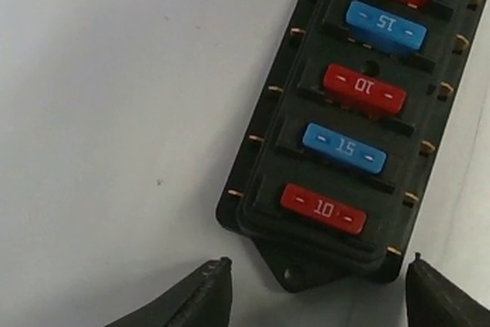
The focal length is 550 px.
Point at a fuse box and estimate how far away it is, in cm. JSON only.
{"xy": [354, 100], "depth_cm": 13.3}
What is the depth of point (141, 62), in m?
0.160
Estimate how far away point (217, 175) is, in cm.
15.7
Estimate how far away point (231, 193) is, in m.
0.146
